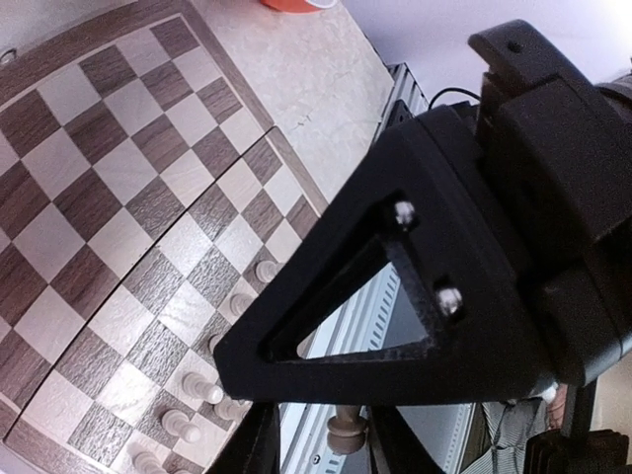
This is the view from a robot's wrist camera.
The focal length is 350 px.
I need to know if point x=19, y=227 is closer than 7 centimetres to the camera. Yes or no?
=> No.
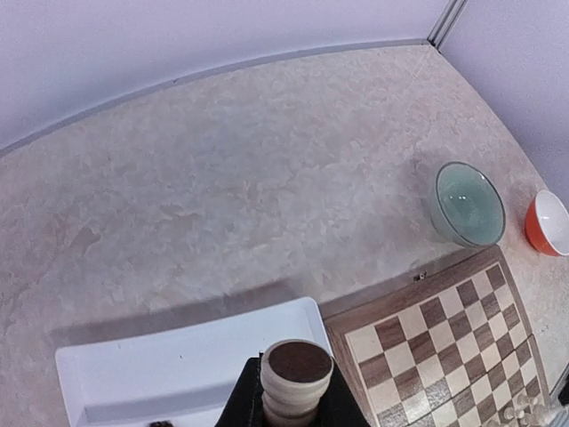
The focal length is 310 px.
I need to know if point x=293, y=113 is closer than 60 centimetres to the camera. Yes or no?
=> Yes.
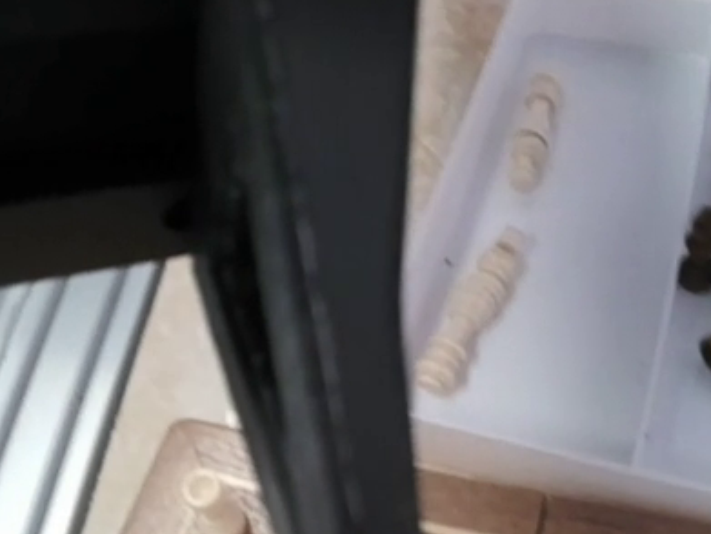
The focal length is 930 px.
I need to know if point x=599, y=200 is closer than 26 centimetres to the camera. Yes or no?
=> No.
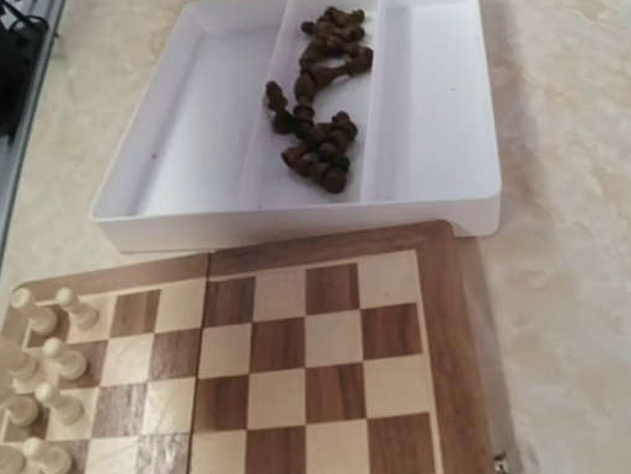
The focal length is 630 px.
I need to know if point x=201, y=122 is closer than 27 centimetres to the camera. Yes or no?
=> No.
